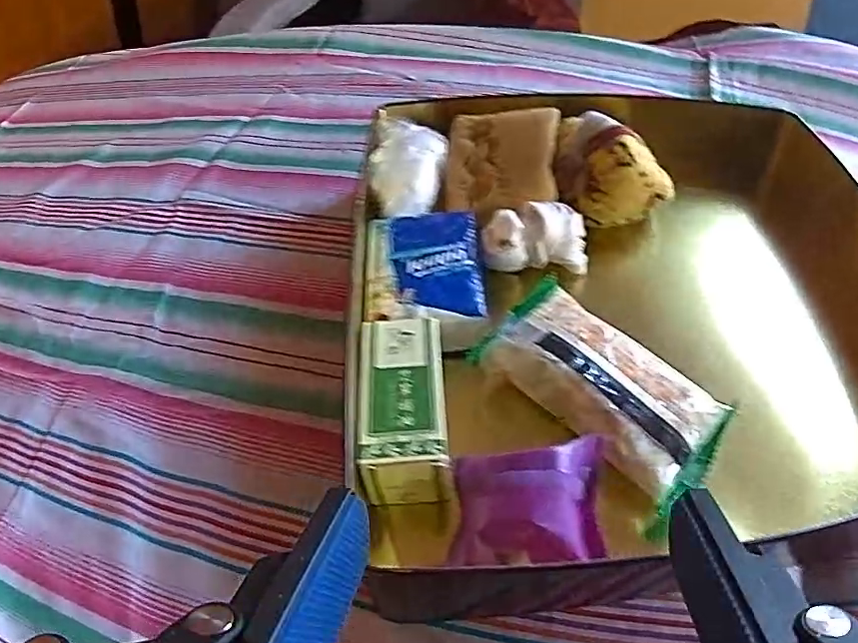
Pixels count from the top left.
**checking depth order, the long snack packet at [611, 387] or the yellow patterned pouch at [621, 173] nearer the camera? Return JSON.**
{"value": "long snack packet"}

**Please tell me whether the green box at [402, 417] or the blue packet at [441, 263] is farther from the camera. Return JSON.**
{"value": "blue packet"}

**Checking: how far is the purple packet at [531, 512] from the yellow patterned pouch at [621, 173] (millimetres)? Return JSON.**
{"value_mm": 186}

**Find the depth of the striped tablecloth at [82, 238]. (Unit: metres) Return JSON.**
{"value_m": 0.331}

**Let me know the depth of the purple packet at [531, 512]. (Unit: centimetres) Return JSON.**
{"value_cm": 19.4}

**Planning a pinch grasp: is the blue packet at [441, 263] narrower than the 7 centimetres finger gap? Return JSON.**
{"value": true}

